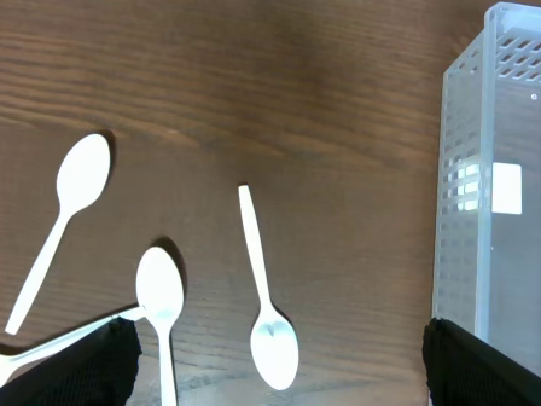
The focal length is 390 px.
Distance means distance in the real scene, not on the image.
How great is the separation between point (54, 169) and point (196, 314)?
0.166 m

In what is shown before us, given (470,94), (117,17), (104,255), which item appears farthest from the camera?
(117,17)

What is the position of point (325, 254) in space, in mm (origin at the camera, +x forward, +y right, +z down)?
(333, 47, 44)

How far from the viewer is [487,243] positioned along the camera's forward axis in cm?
25.3

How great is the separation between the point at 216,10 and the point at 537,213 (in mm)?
343

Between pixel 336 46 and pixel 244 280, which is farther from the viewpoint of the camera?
pixel 336 46

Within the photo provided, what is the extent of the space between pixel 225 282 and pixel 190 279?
2.9 centimetres

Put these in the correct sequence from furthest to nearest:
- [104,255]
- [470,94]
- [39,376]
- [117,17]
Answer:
[117,17] > [104,255] > [470,94] > [39,376]

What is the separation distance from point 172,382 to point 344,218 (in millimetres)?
194

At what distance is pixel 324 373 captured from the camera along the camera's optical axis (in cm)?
32.2

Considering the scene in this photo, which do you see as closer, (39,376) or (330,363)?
(39,376)

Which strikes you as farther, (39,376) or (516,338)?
(516,338)

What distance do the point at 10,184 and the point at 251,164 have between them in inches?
7.76

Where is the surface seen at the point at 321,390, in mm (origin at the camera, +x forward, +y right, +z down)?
(321, 42, 154)

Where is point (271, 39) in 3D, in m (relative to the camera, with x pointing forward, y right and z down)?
(0.351, 0.001, -0.147)

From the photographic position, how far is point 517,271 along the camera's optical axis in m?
0.342

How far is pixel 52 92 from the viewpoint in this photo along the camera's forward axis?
1.085 ft

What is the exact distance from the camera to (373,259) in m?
0.336

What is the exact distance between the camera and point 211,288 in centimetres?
32.3

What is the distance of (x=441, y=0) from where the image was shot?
1.210 ft

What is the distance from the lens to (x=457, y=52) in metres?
0.364

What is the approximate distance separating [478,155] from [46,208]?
33.2 centimetres

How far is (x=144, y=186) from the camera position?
328mm
